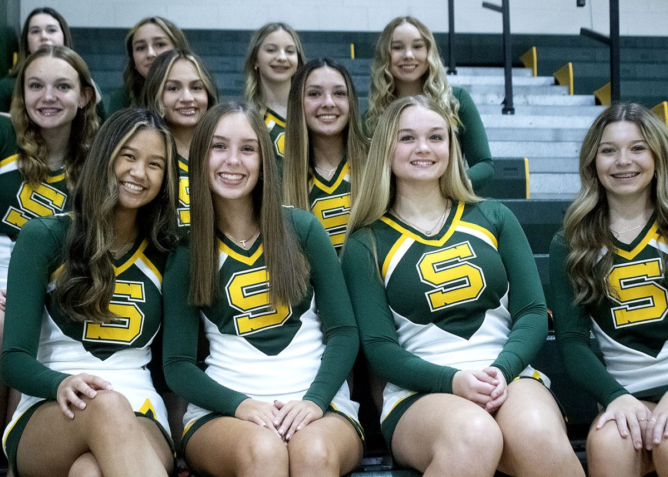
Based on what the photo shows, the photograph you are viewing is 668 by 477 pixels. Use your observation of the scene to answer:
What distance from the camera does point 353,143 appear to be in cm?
212

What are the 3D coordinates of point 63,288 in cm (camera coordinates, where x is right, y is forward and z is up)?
(-56, 158, -10)

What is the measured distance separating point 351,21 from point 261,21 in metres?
0.60

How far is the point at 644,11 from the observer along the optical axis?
5.14 m

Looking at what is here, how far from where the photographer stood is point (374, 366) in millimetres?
1664

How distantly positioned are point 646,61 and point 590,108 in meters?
1.20

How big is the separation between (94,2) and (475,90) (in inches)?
99.3

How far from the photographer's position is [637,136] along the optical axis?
1781mm

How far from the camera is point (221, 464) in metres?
1.45

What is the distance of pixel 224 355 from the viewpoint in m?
1.64

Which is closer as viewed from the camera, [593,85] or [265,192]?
[265,192]

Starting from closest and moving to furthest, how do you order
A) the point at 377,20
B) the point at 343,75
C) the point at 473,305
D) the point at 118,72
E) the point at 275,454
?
the point at 275,454 → the point at 473,305 → the point at 343,75 → the point at 118,72 → the point at 377,20

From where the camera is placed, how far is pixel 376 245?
176cm

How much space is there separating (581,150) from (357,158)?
23.3 inches

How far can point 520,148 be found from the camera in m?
3.18

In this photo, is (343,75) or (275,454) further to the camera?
(343,75)

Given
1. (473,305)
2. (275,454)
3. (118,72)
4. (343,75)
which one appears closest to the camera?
(275,454)

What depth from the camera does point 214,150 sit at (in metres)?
1.70

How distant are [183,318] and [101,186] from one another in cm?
34

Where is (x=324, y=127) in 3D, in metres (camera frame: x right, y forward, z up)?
(-0.03, 2.11, 0.31)

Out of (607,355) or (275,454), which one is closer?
(275,454)

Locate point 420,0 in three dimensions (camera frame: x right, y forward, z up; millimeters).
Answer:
(576, 5098, 1593)

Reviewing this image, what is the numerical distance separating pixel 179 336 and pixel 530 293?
0.78 metres
